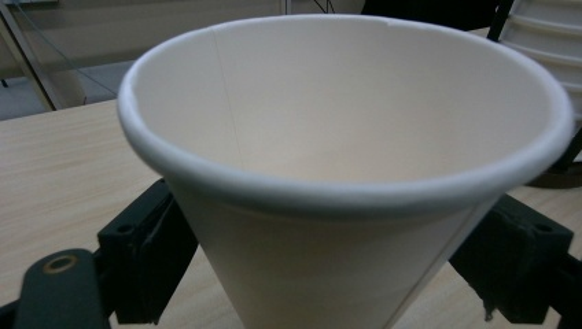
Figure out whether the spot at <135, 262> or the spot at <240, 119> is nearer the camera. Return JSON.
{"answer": "spot at <135, 262>"}
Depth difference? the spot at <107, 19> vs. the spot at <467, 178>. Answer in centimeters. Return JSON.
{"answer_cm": 120.6}
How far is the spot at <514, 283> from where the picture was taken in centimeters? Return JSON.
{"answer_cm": 6.5}
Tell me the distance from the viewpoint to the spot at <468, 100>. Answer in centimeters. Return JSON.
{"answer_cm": 7.7}
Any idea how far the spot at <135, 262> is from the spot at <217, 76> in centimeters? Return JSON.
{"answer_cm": 5.8}
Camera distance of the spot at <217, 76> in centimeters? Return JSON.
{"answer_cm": 9.3}
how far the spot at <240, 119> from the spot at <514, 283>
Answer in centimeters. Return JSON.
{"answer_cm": 8.8}
